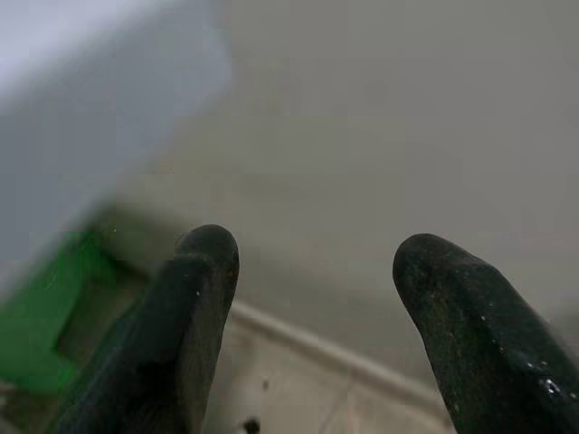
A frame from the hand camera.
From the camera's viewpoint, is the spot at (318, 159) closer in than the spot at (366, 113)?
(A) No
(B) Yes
A

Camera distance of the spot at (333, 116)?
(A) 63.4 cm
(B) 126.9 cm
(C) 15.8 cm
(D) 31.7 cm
D

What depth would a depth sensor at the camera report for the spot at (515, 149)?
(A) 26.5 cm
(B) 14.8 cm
A

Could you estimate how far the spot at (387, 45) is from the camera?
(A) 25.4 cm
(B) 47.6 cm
A

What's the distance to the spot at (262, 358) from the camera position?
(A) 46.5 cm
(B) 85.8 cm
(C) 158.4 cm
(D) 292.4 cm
B

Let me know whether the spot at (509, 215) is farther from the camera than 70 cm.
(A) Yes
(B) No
B

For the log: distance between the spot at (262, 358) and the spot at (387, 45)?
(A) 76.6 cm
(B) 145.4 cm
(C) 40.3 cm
A

